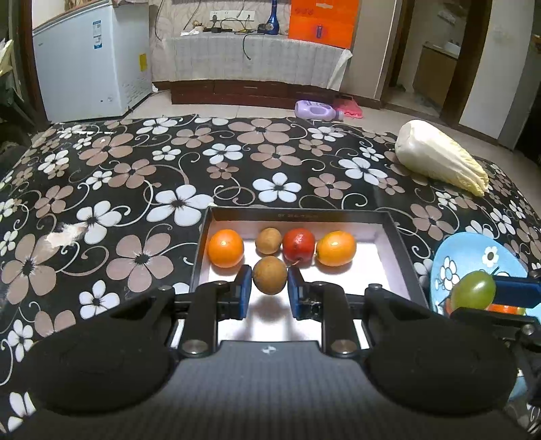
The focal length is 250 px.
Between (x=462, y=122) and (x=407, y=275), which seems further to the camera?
(x=462, y=122)

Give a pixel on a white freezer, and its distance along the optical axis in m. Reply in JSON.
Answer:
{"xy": [85, 64], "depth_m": 1.103}

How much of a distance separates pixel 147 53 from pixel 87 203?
190.7 cm

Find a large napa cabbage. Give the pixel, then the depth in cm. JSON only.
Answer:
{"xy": [440, 157], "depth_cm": 32.5}

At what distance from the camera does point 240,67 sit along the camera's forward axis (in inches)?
56.43

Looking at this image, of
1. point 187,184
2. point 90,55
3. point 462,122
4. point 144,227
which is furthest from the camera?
point 462,122

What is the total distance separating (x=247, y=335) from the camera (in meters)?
0.177

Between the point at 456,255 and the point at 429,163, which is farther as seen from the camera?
the point at 429,163

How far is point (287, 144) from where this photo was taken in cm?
39.1

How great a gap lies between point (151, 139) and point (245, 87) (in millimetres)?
1363

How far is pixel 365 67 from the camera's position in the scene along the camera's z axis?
67.67 inches

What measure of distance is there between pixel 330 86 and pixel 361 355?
1.735 metres

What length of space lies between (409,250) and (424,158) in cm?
17.1

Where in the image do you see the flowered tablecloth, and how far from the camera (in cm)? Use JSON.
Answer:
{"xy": [135, 190], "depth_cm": 28.5}

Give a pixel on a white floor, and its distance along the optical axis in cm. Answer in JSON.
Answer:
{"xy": [369, 114], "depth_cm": 183.9}

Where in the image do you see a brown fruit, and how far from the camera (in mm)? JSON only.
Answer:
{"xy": [268, 240], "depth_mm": 218}

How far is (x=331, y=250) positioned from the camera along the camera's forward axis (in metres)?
0.210

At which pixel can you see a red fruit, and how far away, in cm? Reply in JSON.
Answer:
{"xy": [298, 245], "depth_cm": 21.0}

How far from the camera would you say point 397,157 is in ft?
1.211

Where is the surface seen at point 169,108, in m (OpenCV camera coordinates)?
(-0.705, -0.730, 1.570)

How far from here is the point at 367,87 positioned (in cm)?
185.0

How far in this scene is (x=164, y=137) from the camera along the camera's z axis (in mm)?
380

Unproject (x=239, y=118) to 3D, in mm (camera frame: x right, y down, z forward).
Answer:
(-57, -174, 445)
